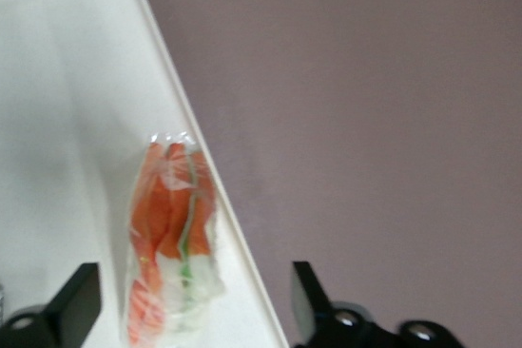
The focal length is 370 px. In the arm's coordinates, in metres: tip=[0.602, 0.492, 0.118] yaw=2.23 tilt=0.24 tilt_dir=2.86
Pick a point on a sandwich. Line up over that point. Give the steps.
Sandwich: pixel (171, 238)
Spot straight below the gripper: (192, 251)
Offset right in the image ≈ -0.010 m
Offset up in the image ≈ 0.007 m
Image right, in the arm's axes = (cos(yaw), sin(yaw)) = (cos(2.23), sin(2.23)) = (-0.612, 0.790)
Image up, in the arm's axes = (-sin(yaw), cos(yaw)) = (-0.790, -0.612)
Move = offset right × image right + offset up × image up = -0.010 × (-0.612, 0.790) + 0.007 × (-0.790, -0.612) = (0.001, -0.012) m
Goal = tip + move = (0.602, 0.492) + (0.001, -0.012) = (0.603, 0.480) m
Length of the move = √(0.001² + (-0.012)²) = 0.012 m
Lined up before moving (within 0.02 m)? 0.012 < 0.02, so yes
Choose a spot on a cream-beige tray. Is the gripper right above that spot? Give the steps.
Cream-beige tray: pixel (9, 105)
Spot straight below the gripper: (192, 251)
Offset right in the image ≈ -0.117 m
Offset up in the image ≈ 0.084 m
Image right, in the arm's axes = (cos(yaw), sin(yaw)) = (cos(2.23), sin(2.23)) = (-0.612, 0.790)
Image up, in the arm's axes = (-sin(yaw), cos(yaw)) = (-0.790, -0.612)
Move = offset right × image right + offset up × image up = -0.117 × (-0.612, 0.790) + 0.084 × (-0.790, -0.612) = (0.005, -0.144) m
Goal = tip + move = (0.602, 0.492) + (0.005, -0.144) = (0.607, 0.348) m
Length of the move = √(0.005² + (-0.144)²) = 0.144 m
Lined up (within 0.02 m)? 0.144 ≥ 0.02, so no
